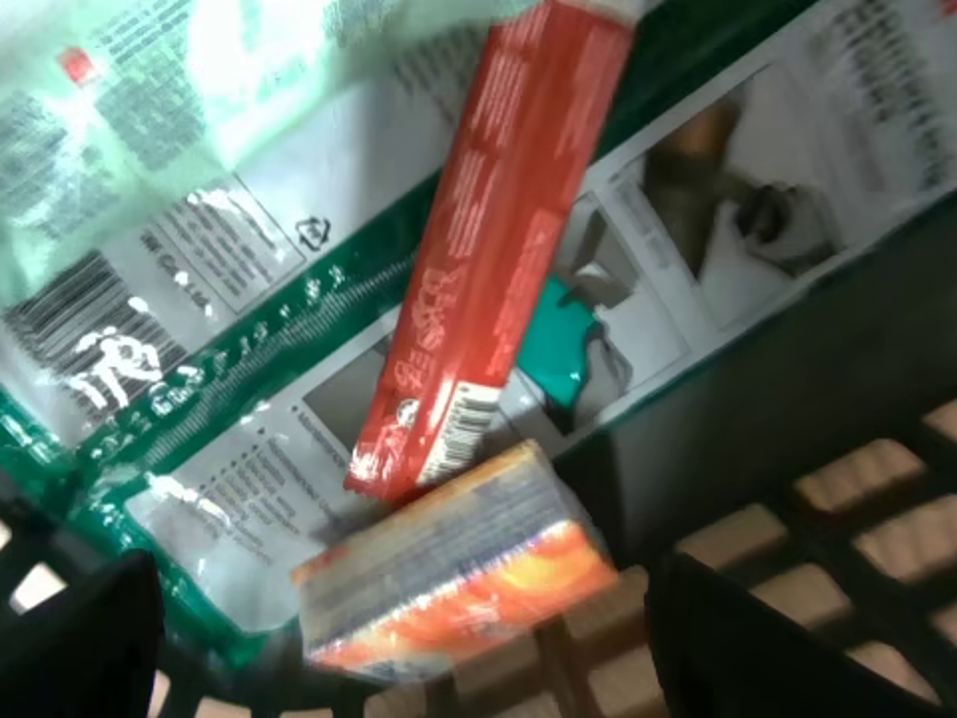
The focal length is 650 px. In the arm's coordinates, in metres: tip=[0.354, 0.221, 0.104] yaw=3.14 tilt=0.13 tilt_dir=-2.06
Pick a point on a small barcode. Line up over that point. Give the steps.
Small barcode: at (86, 330)
Where the gripper would land: (379, 402)
Gap right in the picture ≈ -0.072 m
Gap up in the picture ≈ 0.017 m
Picture right, in the arm's axes = (cos(yaw), sin(yaw)) = (cos(3.14), sin(3.14)) = (-1.000, 0.002)
Picture up, in the arm's axes = (-sin(yaw), cos(yaw)) = (-0.002, -1.000)
Move = gap right × picture right + gap up × picture up = -0.072 × (-1.000, 0.002) + 0.017 × (-0.002, -1.000) = (0.072, -0.017) m
New position = tip + move = (0.354, 0.221) + (0.072, -0.017) = (0.426, 0.204) m
Distance to move = √(0.072² + (-0.017)²) = 0.074 m
Already lined up (within 0.02 m)? 0.074 ≥ 0.02, so no
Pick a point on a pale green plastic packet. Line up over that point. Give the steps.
Pale green plastic packet: at (112, 98)
Where the gripper would land: (379, 402)
Gap right in the picture ≈ -0.053 m
Gap up in the picture ≈ 0.069 m
Picture right, in the arm's axes = (cos(yaw), sin(yaw)) = (cos(3.14), sin(3.14)) = (-1.000, 0.002)
Picture up, in the arm's axes = (-sin(yaw), cos(yaw)) = (-0.002, -1.000)
Move = gap right × picture right + gap up × picture up = -0.053 × (-1.000, 0.002) + 0.069 × (-0.002, -1.000) = (0.053, -0.069) m
New position = tip + move = (0.354, 0.221) + (0.053, -0.069) = (0.407, 0.152) m
Distance to move = √(0.053² + (-0.069)²) = 0.087 m
Already lined up (within 0.02 m)? 0.087 ≥ 0.02, so no
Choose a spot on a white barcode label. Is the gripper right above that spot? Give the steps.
White barcode label: at (471, 407)
Where the gripper would land: (379, 402)
Gap right in the picture ≈ 0.022 m
Gap up in the picture ≈ 0.000 m
Picture right, in the arm's axes = (cos(yaw), sin(yaw)) = (cos(3.14), sin(3.14)) = (-1.000, 0.002)
Picture up, in the arm's axes = (-sin(yaw), cos(yaw)) = (-0.002, -1.000)
Move = gap right × picture right + gap up × picture up = 0.022 × (-1.000, 0.002) + 0.000 × (-0.002, -1.000) = (-0.022, 0.000) m
New position = tip + move = (0.354, 0.221) + (-0.022, 0.000) = (0.332, 0.221) m
Distance to move = √((-0.022)² + 0.000²) = 0.022 m
Lined up (within 0.02 m)? 0.022 ≥ 0.02, so no
